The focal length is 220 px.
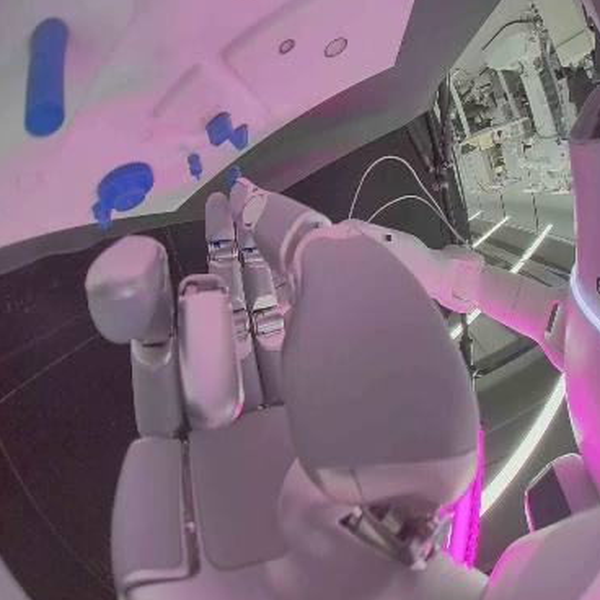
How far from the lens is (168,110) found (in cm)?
12.9

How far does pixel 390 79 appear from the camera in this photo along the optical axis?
24.1 centimetres

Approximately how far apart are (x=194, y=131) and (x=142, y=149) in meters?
0.052

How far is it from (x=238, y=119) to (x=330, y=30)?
114mm

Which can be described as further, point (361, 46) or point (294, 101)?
point (294, 101)

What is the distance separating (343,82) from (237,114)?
0.445ft

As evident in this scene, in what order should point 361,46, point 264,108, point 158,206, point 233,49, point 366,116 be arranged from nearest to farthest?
point 233,49
point 361,46
point 264,108
point 158,206
point 366,116

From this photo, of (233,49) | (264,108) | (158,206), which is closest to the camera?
(233,49)

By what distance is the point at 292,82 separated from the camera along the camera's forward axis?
170 mm

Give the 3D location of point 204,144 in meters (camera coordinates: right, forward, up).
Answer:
(-0.107, 0.205, 0.136)

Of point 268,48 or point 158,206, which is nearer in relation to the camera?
point 268,48

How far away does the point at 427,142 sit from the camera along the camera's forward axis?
0.589 m

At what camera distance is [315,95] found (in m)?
0.216

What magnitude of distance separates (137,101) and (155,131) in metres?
0.041

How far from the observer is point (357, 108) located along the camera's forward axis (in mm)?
309

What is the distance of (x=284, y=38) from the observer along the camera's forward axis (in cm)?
11.2

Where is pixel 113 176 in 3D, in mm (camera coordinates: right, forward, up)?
(-176, 149, 88)

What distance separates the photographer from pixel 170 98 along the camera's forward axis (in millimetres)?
120

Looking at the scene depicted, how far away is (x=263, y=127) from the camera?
23.8cm

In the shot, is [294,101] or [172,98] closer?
[172,98]

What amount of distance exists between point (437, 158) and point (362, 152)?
0.824 feet

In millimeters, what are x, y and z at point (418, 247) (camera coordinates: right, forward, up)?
(195, 327, 67)

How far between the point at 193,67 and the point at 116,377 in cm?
76.5
